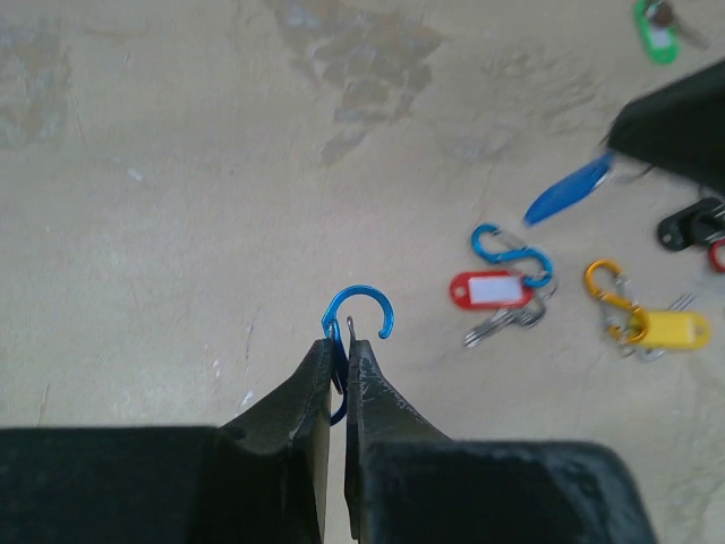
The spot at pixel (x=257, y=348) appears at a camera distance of 24 cm.
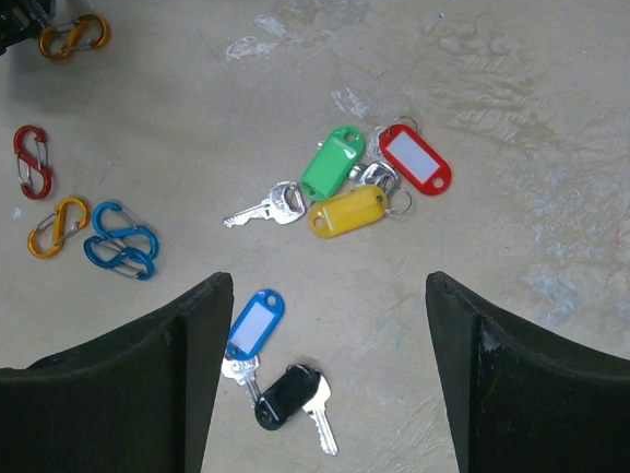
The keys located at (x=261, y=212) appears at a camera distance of 27 cm.
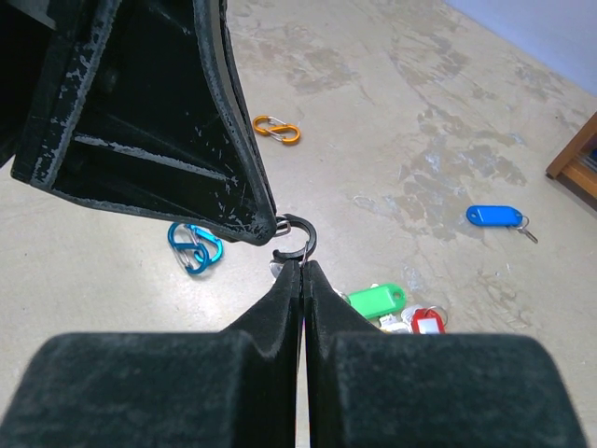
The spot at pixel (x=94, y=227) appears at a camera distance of 30 cm.
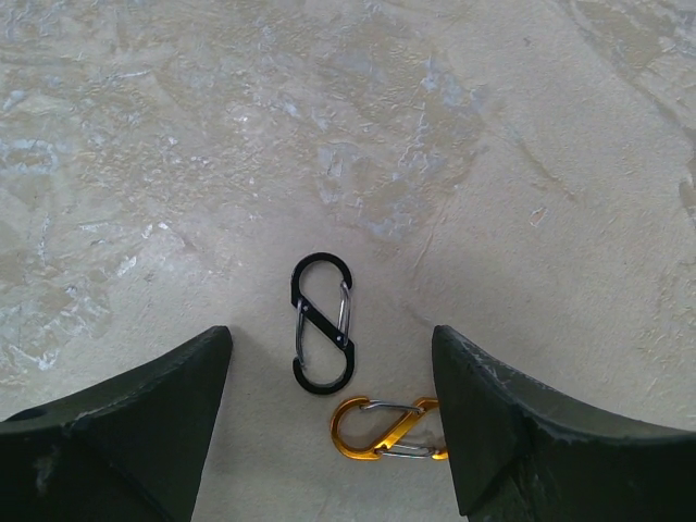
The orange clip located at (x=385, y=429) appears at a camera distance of 16 cm.
